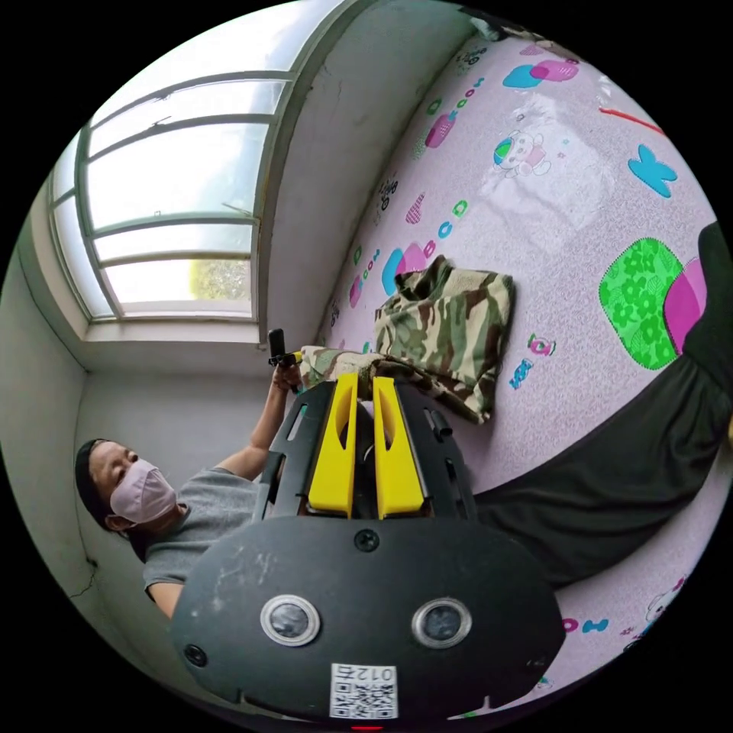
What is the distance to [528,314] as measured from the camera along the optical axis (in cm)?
26.6

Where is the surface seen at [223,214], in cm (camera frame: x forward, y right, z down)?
(86.4, -84.8, -92.5)

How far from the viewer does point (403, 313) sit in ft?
1.736

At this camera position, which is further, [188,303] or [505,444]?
[188,303]

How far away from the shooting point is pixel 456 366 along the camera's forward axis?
1.230 ft

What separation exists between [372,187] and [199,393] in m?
2.240

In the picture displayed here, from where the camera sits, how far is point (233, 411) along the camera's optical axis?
186.3cm

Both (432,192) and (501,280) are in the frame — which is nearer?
(501,280)

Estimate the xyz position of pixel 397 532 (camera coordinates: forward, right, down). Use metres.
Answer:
(0.046, 0.007, 0.041)

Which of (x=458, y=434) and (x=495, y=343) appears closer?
(x=495, y=343)

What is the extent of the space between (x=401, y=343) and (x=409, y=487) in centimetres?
50.5

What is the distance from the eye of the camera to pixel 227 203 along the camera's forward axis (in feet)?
2.729

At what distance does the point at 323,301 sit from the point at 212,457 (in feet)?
5.675

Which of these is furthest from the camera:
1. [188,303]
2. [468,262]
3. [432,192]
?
[188,303]

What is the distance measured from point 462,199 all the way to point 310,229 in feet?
2.749

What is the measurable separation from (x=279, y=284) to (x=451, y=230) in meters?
1.112

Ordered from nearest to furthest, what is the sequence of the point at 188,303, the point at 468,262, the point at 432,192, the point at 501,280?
the point at 501,280 → the point at 468,262 → the point at 432,192 → the point at 188,303

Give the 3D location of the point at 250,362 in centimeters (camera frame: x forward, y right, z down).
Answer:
(187.1, -113.4, -11.6)

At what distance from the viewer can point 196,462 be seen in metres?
1.497

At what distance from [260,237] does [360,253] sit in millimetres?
529

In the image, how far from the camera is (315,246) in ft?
3.372

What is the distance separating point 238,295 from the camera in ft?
4.900

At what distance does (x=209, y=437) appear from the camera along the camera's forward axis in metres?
1.654
